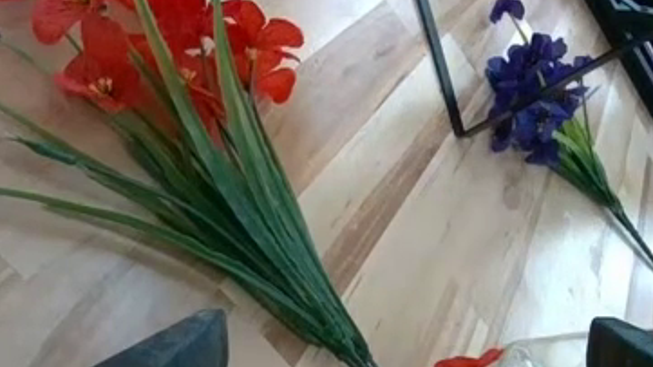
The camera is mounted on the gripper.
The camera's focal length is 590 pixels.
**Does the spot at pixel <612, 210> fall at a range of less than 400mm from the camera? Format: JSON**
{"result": false}

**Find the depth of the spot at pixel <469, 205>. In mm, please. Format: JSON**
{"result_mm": 353}

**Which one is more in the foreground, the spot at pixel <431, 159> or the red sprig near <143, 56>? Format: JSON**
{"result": "red sprig near <143, 56>"}

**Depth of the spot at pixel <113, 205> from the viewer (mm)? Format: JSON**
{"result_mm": 201}

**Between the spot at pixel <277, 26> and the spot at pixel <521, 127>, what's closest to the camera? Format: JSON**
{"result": "spot at pixel <277, 26>"}

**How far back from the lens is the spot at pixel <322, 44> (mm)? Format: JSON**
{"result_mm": 314}

